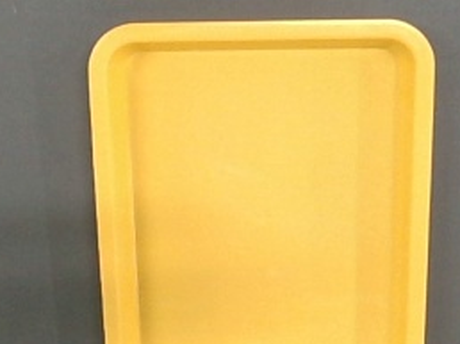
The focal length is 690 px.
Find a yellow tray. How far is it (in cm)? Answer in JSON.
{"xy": [261, 148], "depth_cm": 56.6}
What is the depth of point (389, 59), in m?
0.55
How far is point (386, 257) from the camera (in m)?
0.58
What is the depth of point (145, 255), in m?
0.59
